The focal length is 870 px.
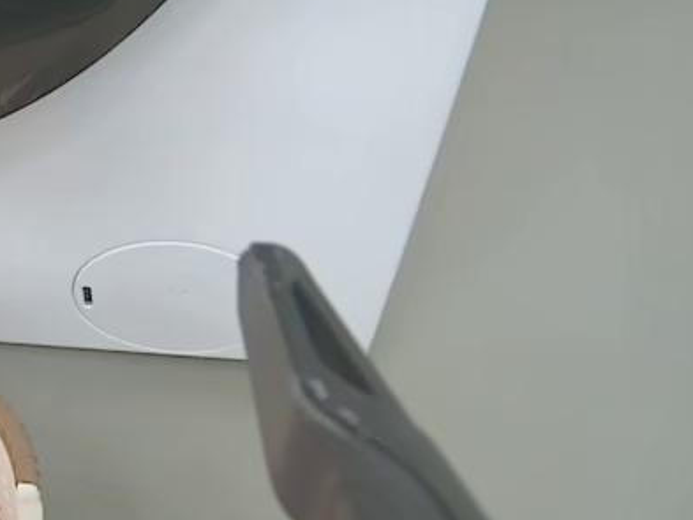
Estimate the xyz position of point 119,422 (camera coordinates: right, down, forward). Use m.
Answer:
(-0.132, 0.099, 0.520)

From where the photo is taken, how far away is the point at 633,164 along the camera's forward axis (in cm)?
73.0

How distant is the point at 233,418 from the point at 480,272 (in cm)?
20.3

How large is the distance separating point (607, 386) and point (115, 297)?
29.9 cm

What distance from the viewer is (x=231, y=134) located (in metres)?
0.39

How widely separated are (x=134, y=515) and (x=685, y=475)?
0.994 ft

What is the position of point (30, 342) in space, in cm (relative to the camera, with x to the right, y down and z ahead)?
(-19.1, 5.4, 52.4)

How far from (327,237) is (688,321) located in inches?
11.16

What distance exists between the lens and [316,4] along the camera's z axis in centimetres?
33.7

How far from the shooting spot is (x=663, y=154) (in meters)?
0.74

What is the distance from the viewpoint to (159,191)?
41.7 centimetres

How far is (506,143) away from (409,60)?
1.211ft

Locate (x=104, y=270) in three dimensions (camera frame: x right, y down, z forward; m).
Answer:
(-0.127, 0.007, 0.467)

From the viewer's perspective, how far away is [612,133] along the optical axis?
0.75 metres

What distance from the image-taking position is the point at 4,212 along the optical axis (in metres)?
0.42

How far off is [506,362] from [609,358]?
6.0 cm

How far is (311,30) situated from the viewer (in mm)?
347

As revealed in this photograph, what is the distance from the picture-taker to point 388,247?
47.1cm
